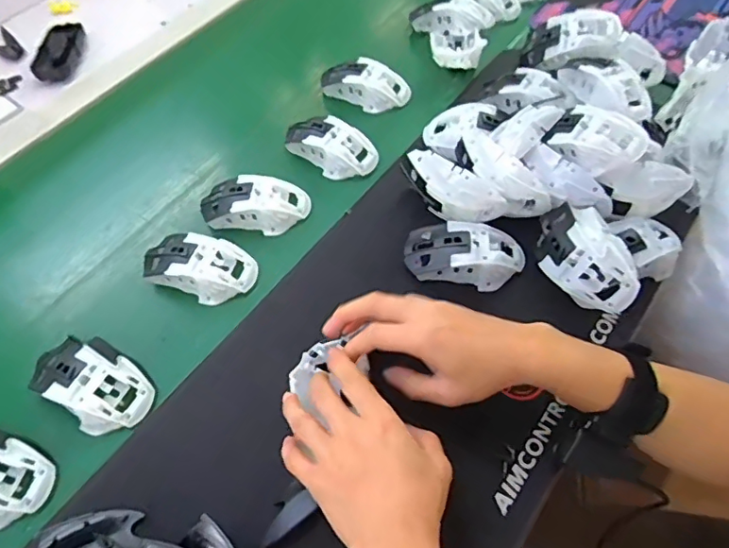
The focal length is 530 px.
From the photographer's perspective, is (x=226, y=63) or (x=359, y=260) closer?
(x=359, y=260)

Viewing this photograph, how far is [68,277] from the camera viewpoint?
56.9 cm

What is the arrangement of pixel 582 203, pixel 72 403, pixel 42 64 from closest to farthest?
1. pixel 72 403
2. pixel 582 203
3. pixel 42 64

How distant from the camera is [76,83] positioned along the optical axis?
2.350 ft

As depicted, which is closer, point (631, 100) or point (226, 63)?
point (631, 100)

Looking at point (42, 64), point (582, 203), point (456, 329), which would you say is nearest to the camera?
point (456, 329)

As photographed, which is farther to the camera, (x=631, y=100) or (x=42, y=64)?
(x=42, y=64)

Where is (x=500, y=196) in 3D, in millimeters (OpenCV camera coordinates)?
(131, -74, 509)

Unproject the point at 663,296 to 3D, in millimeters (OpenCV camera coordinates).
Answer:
(326, 24, 577)

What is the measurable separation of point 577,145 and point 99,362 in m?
0.483

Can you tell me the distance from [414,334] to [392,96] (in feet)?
1.210

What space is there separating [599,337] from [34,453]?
505 millimetres

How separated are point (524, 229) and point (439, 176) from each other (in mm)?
109

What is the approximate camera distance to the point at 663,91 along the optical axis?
0.683 meters

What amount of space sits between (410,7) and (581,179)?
4.409 feet

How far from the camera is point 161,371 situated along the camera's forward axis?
0.496 meters

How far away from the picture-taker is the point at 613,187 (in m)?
0.515

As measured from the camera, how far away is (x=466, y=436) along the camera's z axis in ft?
1.593

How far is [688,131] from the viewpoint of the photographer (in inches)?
20.49

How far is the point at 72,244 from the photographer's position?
595 millimetres

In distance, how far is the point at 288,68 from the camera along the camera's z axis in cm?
172.3

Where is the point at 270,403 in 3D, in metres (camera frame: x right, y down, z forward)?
(-0.083, 0.115, 0.471)

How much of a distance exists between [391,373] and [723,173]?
39.3 cm
